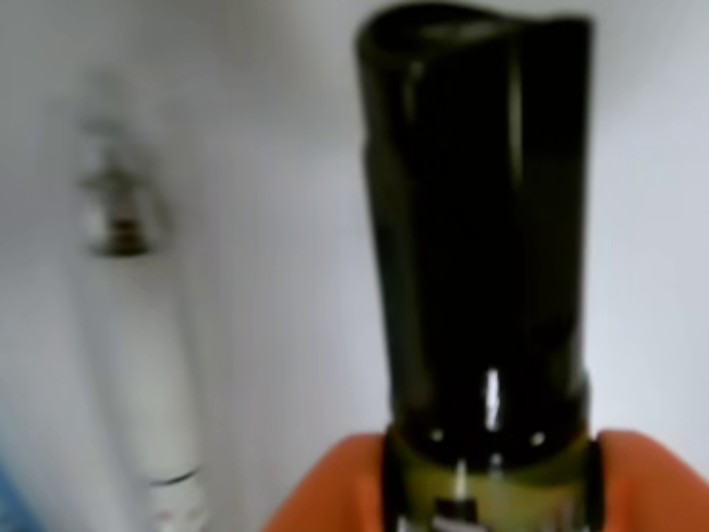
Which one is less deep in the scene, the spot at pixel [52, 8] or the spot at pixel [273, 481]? spot at pixel [52, 8]
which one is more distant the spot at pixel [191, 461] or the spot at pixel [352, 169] spot at pixel [191, 461]
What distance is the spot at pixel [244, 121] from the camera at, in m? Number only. 0.096
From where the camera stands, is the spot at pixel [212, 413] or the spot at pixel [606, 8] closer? spot at pixel [606, 8]
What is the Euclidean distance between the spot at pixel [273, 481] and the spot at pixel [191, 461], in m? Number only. 0.015
